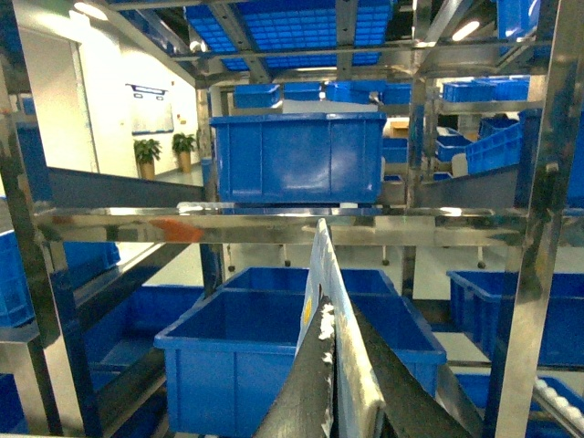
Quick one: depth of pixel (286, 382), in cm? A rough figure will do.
7 cm
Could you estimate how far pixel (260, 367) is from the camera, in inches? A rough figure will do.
23 in
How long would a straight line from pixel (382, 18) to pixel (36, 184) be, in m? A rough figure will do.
0.72 m
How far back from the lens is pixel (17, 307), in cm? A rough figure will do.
62 cm
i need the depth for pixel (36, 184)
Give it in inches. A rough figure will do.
19 in
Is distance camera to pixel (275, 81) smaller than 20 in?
no
